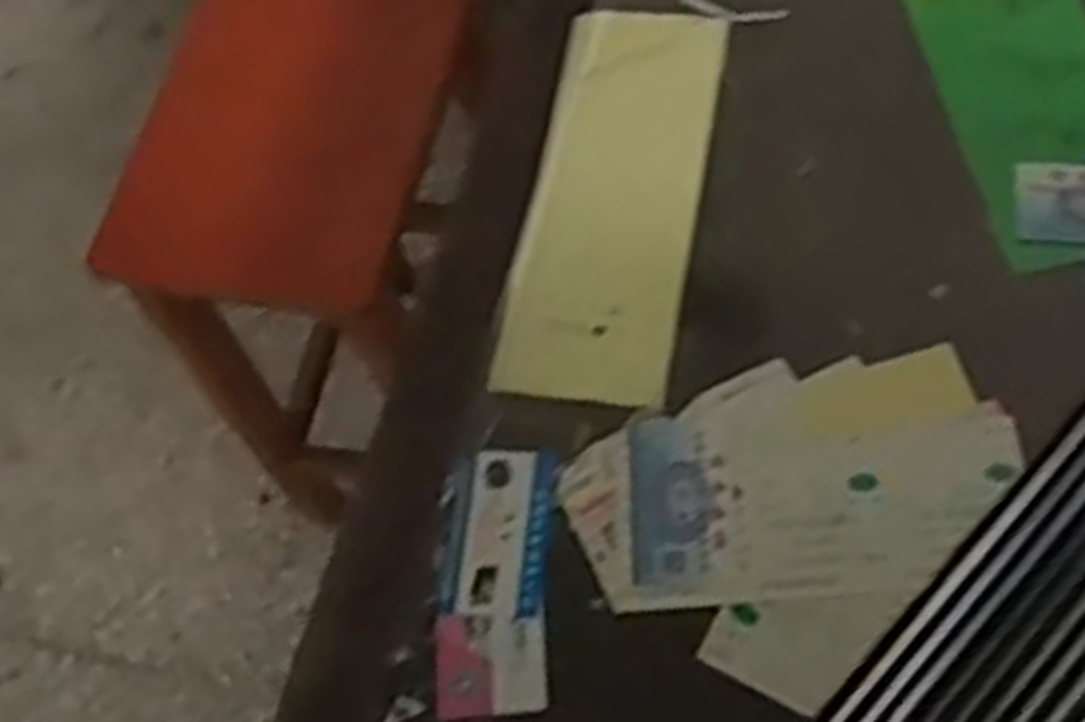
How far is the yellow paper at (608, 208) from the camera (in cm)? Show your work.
Endpoints: (644, 12), (573, 401)
Real size ≈ 23.3 cm
Size in pixels = √((644 - 573)² + (401 - 12)²) = 395 px
Focal length ≈ 1320 px
Depth = focal length · real size / size in pixels = 1320 · 23.3 / 395 = 77.9 cm
